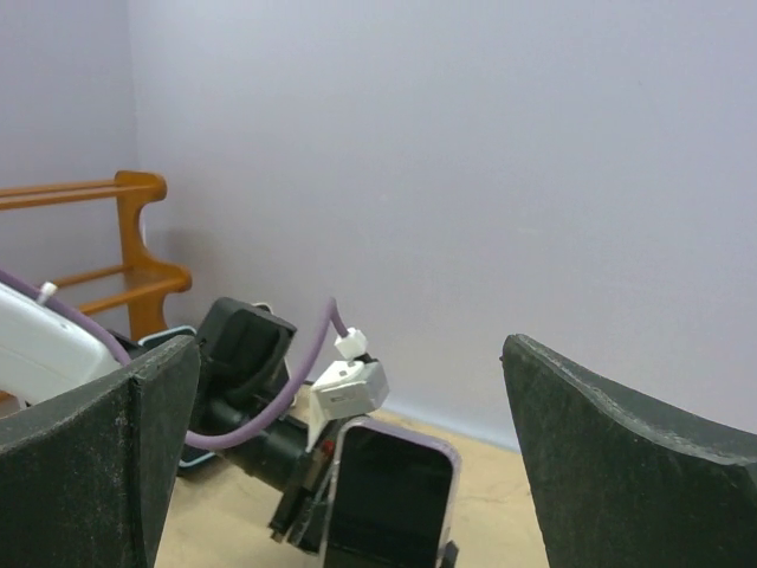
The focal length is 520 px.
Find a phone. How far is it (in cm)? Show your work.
Pixel: (396, 466)
Edge pixels: (330, 490), (451, 506)
Size in pixels = √((451 − 330)² + (506 − 490)²) = 122 px
Actual size ≈ 7.2 cm
Depth = focal length × actual size ÷ size in pixels = 520 × 7.2 ÷ 122 = 30.7 cm
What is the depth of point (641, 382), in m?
0.585
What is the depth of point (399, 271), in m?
0.693
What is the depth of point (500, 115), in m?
0.578
